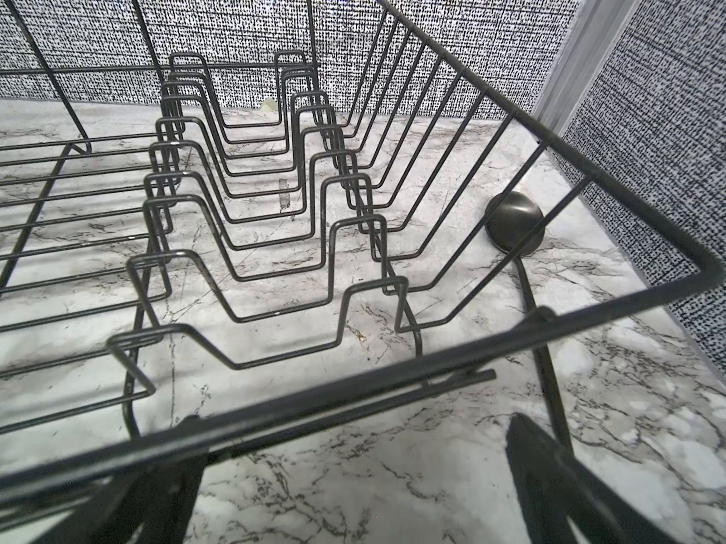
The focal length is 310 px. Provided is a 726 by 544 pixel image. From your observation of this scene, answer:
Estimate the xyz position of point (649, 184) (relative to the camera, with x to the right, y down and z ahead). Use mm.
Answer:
(302, -86, 325)

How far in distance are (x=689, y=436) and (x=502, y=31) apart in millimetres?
357

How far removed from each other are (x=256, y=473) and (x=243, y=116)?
347 millimetres

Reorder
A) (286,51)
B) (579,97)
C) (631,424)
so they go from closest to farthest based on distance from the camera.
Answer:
1. (631,424)
2. (286,51)
3. (579,97)

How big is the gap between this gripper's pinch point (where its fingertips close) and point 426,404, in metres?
0.089

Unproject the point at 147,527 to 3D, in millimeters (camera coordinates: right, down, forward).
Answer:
(-55, 61, 78)

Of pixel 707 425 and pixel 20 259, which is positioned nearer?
pixel 707 425

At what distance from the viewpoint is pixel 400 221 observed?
0.262m

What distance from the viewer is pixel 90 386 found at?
0.163 metres

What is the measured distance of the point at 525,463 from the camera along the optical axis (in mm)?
89

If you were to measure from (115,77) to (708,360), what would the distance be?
591 millimetres

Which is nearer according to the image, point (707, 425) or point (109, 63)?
point (707, 425)

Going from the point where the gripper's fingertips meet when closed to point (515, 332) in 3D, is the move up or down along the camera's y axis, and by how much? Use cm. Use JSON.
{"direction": "up", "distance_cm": 3.5}

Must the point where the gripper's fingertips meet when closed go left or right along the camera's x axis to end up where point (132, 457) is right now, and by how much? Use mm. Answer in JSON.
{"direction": "left", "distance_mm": 37}

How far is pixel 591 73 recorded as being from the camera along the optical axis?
1.140 feet

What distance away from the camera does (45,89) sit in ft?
1.117

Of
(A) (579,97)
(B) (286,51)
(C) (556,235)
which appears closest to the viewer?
(C) (556,235)

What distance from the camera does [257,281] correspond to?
0.213 m

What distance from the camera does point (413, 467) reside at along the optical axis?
6.15 inches

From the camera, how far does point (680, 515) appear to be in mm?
155

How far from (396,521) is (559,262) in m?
0.213

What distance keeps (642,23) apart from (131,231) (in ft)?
1.697

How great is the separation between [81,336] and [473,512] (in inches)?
9.18

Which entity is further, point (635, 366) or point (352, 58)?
point (352, 58)

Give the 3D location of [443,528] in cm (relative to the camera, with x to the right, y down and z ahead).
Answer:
(3.7, 11.0, 14.3)

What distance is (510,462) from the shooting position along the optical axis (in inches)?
3.85

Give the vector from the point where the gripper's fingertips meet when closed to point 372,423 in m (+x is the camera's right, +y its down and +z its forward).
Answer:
(0.007, 0.028, 0.070)
